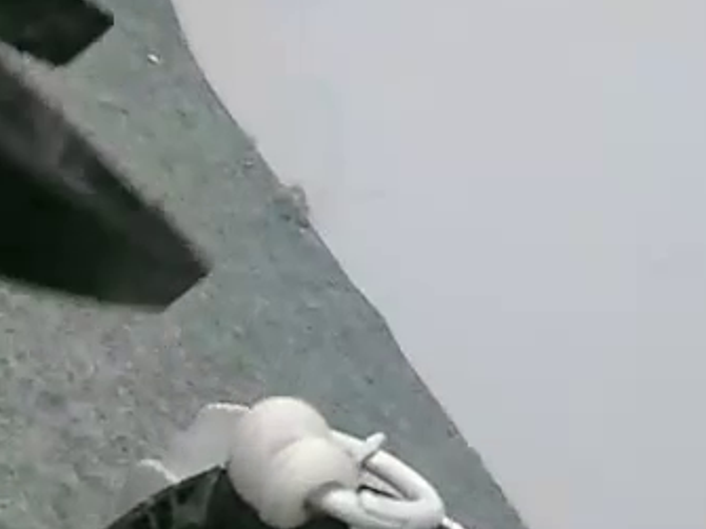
Relative to the camera, the spot at [483, 165] sits at a depth of 0.544 m.
The camera sees the spot at [608, 460] at a depth of 0.502 m.
From the viewpoint of this photo, the spot at [190, 527] is 0.117 m away.
The vector from the spot at [483, 165] to the spot at [190, 527] has a length of 0.447 m.
The estimated depth of the spot at [317, 24] from the camera is 0.612 m.
The spot at [608, 460] and the spot at [325, 443] sit about 0.418 m from each other.
The straight-line distance between the spot at [471, 68] and the spot at [205, 79] is 0.212 m.
